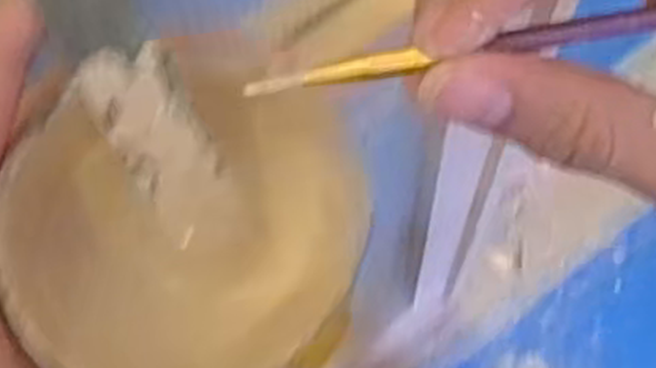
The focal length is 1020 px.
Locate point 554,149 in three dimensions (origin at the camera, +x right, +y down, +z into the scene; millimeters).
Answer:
(39, -6, 177)

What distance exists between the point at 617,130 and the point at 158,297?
5.18 inches

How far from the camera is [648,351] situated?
1226 millimetres

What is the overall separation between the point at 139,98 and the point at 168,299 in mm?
55

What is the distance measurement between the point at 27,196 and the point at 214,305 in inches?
2.26

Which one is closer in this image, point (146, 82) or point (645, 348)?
point (146, 82)

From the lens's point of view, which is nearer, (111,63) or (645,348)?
(111,63)

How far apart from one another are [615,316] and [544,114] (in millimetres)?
1117

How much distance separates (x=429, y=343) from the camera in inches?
48.98

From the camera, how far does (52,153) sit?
0.884ft

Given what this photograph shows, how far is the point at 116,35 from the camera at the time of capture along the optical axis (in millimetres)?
230

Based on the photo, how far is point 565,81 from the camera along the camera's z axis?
0.174 metres

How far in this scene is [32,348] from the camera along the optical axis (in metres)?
0.226

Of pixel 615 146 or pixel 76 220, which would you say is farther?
pixel 76 220

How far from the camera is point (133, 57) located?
23.3 cm

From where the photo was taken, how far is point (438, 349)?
1.252 metres

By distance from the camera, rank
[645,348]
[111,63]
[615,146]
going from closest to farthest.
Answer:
[615,146]
[111,63]
[645,348]

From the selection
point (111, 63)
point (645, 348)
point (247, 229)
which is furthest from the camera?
point (645, 348)

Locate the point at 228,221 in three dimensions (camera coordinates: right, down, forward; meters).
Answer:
(-0.024, 0.009, 0.254)

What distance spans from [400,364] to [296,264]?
0.998m

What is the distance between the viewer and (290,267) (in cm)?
26.2

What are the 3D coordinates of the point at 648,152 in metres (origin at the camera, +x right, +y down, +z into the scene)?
(0.056, -0.006, 0.177)

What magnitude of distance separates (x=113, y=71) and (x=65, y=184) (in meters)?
0.050
